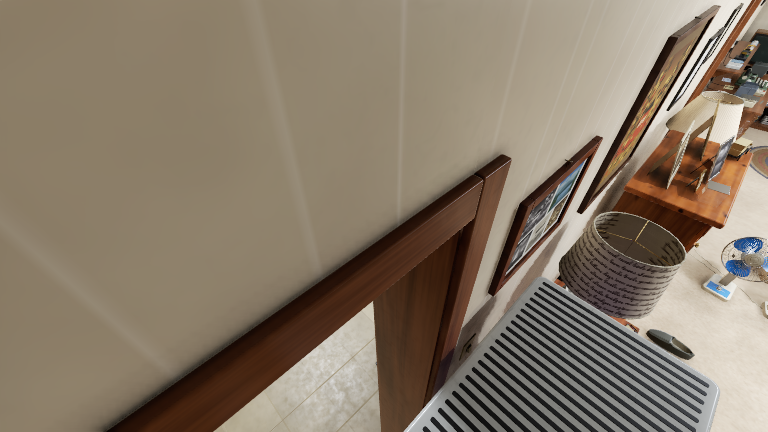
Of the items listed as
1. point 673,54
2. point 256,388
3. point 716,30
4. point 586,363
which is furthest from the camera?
point 716,30

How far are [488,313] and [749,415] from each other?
2.451 metres

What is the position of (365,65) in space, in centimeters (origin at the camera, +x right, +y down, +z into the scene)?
(-1.4, -11.8, 25.4)

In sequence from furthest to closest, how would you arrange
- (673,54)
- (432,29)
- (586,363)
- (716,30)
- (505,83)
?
(716,30), (673,54), (586,363), (505,83), (432,29)

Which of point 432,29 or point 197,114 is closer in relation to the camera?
point 197,114

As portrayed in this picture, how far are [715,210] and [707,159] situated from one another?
515 mm

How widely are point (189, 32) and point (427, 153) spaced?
0.261 metres

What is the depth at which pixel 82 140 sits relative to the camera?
15.7cm

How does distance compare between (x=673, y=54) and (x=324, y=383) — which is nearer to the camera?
(x=673, y=54)

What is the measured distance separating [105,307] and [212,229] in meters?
0.077

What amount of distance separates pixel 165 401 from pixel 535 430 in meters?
0.805

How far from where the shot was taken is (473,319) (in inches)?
42.05

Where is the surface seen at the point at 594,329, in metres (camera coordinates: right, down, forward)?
(0.609, 0.328, 0.938)

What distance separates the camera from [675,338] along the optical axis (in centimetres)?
248.0

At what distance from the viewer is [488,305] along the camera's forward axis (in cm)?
113.3

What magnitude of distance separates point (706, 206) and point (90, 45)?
2524 millimetres

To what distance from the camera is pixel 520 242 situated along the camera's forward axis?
3.037 feet

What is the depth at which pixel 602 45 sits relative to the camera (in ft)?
2.041

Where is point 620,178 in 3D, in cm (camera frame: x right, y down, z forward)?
(166.9, -26.5, 229.0)

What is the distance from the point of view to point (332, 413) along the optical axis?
219.9cm

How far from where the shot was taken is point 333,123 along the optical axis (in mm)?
260

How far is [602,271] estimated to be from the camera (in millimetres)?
1289

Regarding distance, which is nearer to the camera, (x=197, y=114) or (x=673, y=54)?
(x=197, y=114)
